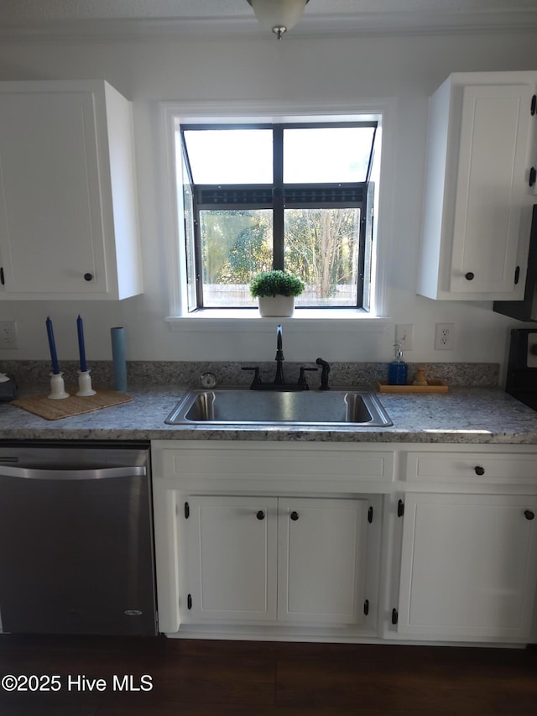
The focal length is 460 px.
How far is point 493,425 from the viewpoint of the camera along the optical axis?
1.66 meters

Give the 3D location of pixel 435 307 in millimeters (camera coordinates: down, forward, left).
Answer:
(-234, 2115, -777)

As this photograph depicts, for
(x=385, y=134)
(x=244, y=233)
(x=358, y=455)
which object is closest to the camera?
(x=358, y=455)

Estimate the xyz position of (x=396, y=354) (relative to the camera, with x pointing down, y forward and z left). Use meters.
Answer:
(-0.02, 2.15, -0.60)

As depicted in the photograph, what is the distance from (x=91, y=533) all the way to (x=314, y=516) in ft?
2.73

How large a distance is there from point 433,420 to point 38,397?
1650mm

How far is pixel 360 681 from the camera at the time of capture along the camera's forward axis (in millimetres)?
1681

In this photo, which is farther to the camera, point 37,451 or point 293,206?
point 293,206

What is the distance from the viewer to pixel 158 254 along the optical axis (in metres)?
2.12

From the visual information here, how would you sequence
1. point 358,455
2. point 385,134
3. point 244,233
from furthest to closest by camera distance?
point 244,233 > point 385,134 > point 358,455

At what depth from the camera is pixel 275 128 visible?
2.17m

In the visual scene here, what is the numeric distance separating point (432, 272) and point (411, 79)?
82 cm

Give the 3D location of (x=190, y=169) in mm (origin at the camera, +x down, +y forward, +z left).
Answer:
(-940, 2270, 386)

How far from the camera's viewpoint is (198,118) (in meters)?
2.03

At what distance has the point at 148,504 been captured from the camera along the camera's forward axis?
167 cm

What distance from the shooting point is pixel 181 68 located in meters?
1.95

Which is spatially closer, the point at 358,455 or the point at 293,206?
the point at 358,455

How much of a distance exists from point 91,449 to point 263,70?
5.55 feet

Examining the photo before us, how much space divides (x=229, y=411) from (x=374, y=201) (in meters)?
1.20

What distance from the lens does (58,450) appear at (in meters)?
1.65

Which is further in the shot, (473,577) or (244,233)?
(244,233)

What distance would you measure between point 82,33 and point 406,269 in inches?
67.0

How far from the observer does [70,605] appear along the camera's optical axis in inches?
69.4
